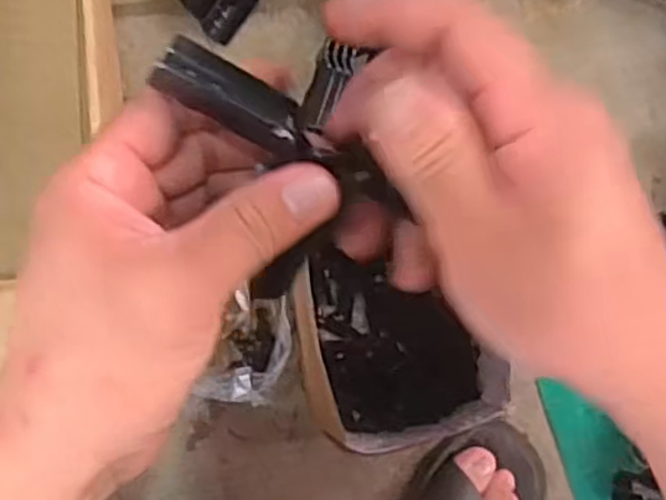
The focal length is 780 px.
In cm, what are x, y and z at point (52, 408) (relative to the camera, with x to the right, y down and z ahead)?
(-8.1, 4.6, 22.1)

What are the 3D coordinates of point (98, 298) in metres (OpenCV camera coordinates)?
(-0.069, 0.014, 0.226)

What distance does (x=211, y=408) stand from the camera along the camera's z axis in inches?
24.47

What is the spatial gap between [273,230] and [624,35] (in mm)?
574

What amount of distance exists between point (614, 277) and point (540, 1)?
0.54 meters

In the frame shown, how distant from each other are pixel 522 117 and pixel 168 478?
475 millimetres

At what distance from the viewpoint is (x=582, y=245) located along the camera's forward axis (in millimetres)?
232

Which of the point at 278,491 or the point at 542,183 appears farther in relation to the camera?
the point at 278,491

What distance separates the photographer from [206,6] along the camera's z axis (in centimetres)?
62.8

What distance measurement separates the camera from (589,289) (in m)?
0.23

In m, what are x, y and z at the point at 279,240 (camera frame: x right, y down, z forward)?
(-0.018, -0.003, 0.257)

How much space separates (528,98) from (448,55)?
0.03 metres

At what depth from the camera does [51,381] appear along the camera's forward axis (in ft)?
0.73

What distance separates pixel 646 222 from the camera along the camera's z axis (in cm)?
23.9

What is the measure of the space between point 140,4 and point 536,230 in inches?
19.64

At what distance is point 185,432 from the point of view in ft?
2.03

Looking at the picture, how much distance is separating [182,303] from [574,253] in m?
0.12

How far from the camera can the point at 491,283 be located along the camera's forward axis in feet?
0.78

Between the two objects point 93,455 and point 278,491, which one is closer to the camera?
point 93,455

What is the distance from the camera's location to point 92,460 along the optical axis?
22.7 centimetres
